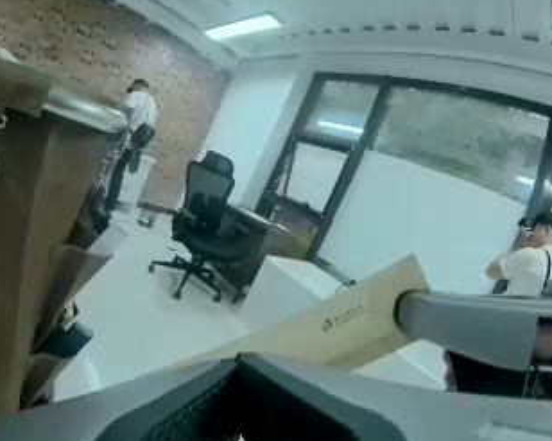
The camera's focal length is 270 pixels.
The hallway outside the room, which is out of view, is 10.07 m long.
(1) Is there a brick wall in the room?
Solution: Yes, there is a brick wall at the back left of the room.
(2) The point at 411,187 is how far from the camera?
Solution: Around 2.33 meters.
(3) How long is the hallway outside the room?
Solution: 10.07 m
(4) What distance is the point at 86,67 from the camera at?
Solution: Around 2.37 meters.
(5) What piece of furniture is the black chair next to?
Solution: A desk.
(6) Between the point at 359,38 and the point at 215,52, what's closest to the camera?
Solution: The point at 359,38.
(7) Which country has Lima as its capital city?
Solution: Peru
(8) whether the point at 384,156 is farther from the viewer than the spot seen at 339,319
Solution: Yes.
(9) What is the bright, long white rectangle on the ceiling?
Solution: It is a ceiling light.
